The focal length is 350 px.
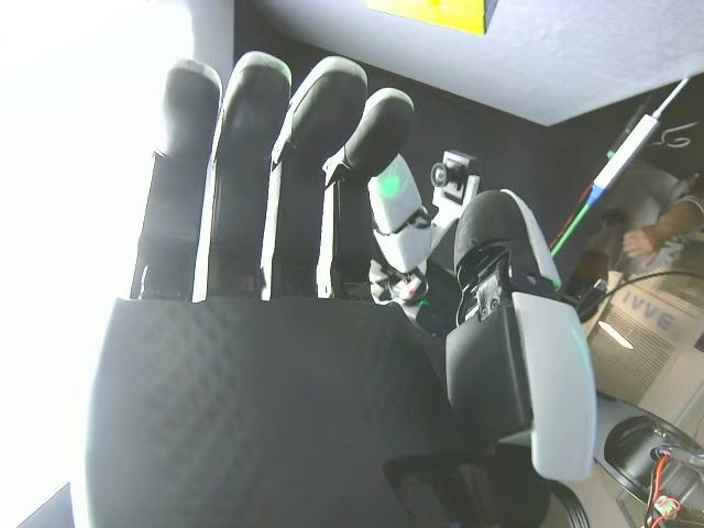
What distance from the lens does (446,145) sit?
2.698ft

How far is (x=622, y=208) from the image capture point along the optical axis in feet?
3.592
